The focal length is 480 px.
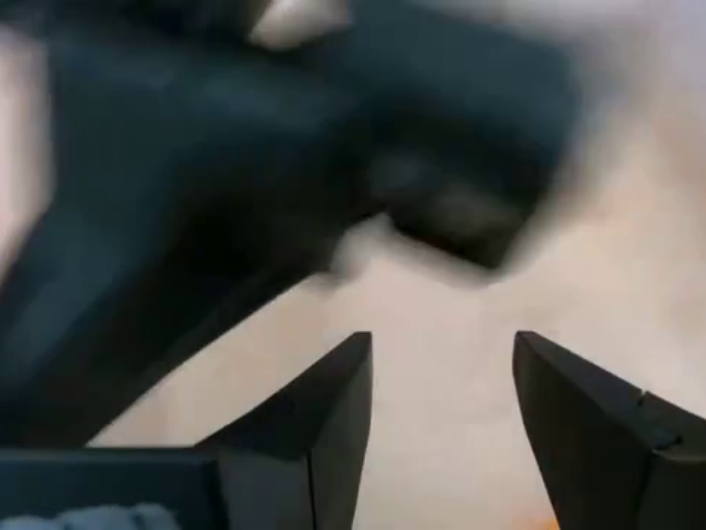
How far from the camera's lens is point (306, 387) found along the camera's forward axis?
7.6cm

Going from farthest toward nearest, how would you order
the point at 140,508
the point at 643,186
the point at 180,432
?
the point at 643,186 → the point at 180,432 → the point at 140,508

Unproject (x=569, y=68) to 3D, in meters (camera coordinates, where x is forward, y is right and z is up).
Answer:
(0.049, 0.023, 0.021)

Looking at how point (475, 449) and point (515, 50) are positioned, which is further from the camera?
point (475, 449)

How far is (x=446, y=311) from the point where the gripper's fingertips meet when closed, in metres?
0.104

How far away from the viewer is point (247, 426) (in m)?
0.064

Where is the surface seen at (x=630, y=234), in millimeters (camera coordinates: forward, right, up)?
(244, 151, 16)

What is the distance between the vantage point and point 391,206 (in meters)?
0.071

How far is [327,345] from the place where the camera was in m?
0.196

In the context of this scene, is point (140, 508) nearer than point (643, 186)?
Yes

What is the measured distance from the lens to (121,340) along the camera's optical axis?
0.069 m

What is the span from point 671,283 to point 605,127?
10.7cm

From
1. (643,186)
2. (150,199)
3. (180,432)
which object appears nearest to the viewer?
(150,199)

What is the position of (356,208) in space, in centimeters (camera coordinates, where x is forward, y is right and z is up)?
(7.2, 0.1, 0.9)

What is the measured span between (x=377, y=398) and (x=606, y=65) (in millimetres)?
278

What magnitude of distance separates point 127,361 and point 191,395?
117 millimetres

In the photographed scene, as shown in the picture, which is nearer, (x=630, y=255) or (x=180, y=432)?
(x=180, y=432)

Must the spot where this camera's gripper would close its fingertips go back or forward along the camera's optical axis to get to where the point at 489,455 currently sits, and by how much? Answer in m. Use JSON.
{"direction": "forward", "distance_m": 0.075}

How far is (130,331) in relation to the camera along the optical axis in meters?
0.069

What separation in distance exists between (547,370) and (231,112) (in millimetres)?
66

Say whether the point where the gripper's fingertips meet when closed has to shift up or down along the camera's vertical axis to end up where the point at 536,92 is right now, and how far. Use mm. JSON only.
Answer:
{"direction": "up", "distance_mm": 37}

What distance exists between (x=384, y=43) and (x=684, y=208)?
281mm

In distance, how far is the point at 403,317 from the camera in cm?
20.5

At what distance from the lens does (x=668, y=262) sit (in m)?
0.240

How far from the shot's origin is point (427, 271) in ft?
0.713

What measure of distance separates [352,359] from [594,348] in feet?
0.552

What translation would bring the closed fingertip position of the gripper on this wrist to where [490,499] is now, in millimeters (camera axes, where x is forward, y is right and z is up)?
(68, 32, -71)
